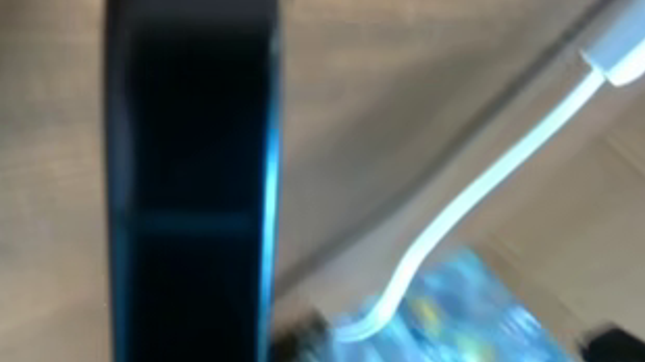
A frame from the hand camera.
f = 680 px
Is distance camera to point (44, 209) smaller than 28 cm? yes
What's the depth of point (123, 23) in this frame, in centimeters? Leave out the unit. 4.7
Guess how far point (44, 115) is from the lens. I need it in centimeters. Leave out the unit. 13.9
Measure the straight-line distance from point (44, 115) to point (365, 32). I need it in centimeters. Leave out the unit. 11.1
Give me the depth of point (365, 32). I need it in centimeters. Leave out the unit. 21.7
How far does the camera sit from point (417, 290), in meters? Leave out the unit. 1.030
